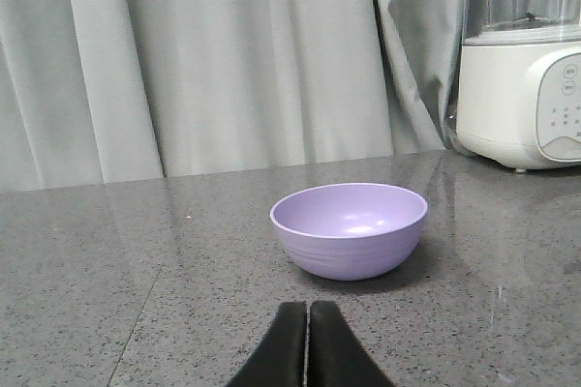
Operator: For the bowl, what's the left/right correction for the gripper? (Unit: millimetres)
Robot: 19 right
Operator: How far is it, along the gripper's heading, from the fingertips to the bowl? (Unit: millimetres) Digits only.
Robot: 228
